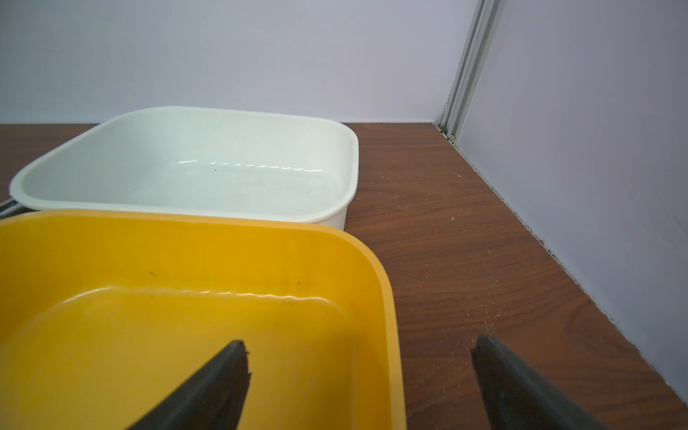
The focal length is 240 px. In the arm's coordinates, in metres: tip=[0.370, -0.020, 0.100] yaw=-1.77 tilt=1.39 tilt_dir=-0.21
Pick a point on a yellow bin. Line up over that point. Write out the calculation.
Yellow bin: pixel (130, 293)
Where the gripper would land: (350, 419)
Offset right in the image ≈ -0.172 m
Offset up in the image ≈ 0.067 m
Image right, in the arm's axes = (cos(yaw), sin(yaw)) = (cos(-1.77), sin(-1.77)) = (-0.198, -0.980)
Image up, in the arm's axes = (-sin(yaw), cos(yaw)) = (0.980, -0.198)
Move = offset right × image right + offset up × image up = -0.172 × (-0.198, -0.980) + 0.067 × (0.980, -0.198) = (0.100, 0.155) m
Goal = tip + move = (0.370, -0.020) + (0.100, 0.155) = (0.470, 0.135) m
Distance to move = √(0.100² + 0.155²) = 0.184 m
Lined up before moving (within 0.02 m)? 0.184 ≥ 0.02, so no
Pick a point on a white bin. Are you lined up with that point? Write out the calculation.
White bin: pixel (163, 160)
Where the gripper would land: (350, 419)
Offset right in the image ≈ -0.226 m
Offset up in the image ≈ 0.216 m
Image right, in the arm's axes = (cos(yaw), sin(yaw)) = (cos(-1.77), sin(-1.77)) = (-0.198, -0.980)
Image up, in the arm's axes = (-sin(yaw), cos(yaw)) = (0.980, -0.198)
Move = offset right × image right + offset up × image up = -0.226 × (-0.198, -0.980) + 0.216 × (0.980, -0.198) = (0.256, 0.179) m
Goal = tip + move = (0.370, -0.020) + (0.256, 0.179) = (0.626, 0.159) m
Distance to move = √(0.256² + 0.179²) = 0.312 m
Lined up (within 0.02 m)? 0.312 ≥ 0.02, so no
